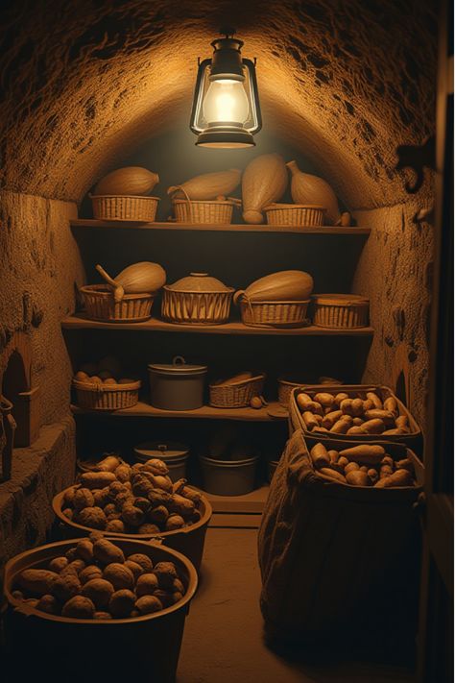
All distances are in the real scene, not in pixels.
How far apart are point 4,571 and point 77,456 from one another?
181cm

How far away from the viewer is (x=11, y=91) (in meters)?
2.61

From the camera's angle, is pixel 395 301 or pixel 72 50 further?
pixel 395 301

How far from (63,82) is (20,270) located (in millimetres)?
933

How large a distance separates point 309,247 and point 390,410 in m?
1.84

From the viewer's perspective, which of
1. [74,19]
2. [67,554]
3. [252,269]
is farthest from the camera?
[252,269]

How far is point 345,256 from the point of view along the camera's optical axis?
505 centimetres

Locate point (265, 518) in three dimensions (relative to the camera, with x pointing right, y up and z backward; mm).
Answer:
(162, -755, -3295)

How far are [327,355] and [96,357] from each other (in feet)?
5.03

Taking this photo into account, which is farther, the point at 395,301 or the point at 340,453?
the point at 395,301

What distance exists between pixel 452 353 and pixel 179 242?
3505 millimetres

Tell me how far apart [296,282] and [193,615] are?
1956 millimetres

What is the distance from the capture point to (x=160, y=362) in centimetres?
516

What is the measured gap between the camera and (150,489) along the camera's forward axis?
137 inches

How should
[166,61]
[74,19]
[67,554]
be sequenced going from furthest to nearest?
1. [166,61]
2. [67,554]
3. [74,19]

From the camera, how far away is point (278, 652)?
3.06m

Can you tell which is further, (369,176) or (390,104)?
(369,176)

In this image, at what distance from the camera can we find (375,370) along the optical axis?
4.30 metres

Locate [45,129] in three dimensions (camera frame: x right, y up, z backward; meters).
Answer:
(-0.76, 0.88, -3.20)

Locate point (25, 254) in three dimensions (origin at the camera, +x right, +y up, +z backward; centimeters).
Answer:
(-93, 40, -356)

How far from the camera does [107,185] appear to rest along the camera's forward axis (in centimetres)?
450

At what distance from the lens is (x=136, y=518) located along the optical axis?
331cm

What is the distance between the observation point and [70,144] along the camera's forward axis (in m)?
3.69
